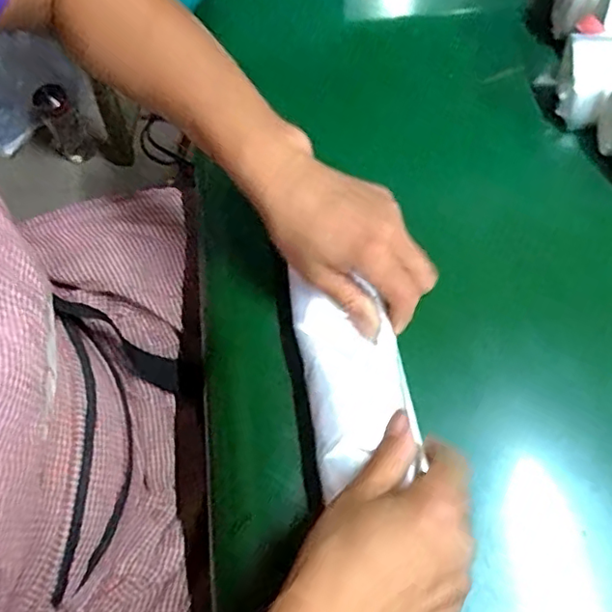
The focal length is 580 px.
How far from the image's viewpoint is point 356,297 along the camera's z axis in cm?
35.5

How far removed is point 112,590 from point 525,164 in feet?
1.57

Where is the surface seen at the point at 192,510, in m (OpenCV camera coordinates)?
(-0.090, 0.163, 0.464)

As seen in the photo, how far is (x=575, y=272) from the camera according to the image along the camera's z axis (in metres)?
0.52

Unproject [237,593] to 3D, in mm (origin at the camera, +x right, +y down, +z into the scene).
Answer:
(-40, 169, 343)

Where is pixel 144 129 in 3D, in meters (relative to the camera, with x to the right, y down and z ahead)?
(-0.358, -0.390, 1.289)

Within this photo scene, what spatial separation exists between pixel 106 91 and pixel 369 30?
0.72 m

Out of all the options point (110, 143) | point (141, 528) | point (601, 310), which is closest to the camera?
point (141, 528)

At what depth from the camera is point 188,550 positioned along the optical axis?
0.43m

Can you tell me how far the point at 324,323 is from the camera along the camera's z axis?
36.9 cm

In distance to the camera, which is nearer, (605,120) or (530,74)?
(605,120)

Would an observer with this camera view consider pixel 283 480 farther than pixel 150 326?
No

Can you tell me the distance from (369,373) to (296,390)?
0.05 meters

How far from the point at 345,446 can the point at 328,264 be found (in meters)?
0.11

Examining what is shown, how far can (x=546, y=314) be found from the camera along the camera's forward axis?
54.4 cm

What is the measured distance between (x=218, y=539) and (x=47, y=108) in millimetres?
1068

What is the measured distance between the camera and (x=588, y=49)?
449 millimetres

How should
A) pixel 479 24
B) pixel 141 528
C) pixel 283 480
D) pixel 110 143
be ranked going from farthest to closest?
pixel 110 143 > pixel 479 24 > pixel 141 528 > pixel 283 480

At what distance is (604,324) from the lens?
50.4 centimetres

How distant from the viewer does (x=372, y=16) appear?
572 mm

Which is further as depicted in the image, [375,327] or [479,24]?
[479,24]

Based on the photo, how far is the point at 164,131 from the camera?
1.28 meters

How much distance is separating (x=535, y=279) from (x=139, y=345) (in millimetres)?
369
